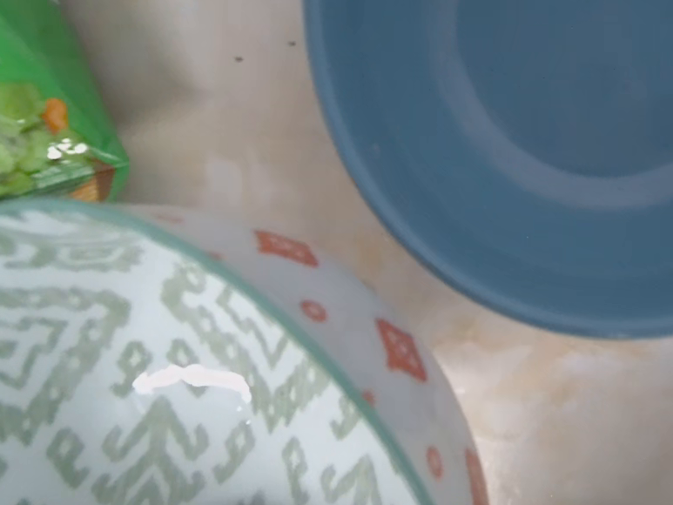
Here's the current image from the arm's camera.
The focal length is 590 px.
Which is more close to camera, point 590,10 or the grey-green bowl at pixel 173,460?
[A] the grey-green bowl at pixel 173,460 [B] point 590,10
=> [B]
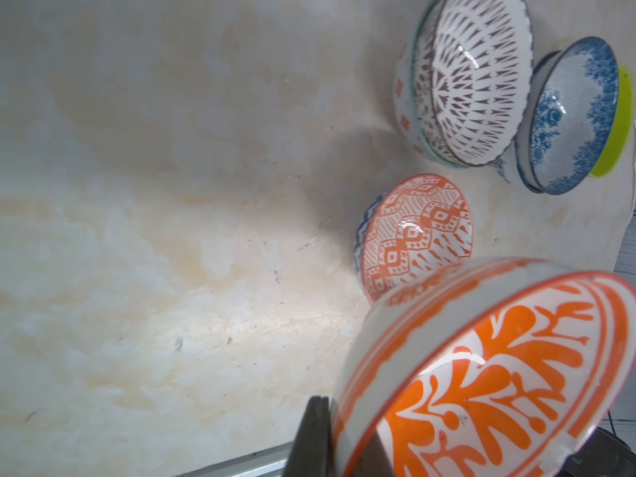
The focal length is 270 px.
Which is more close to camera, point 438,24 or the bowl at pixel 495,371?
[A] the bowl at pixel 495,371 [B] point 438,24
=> [A]
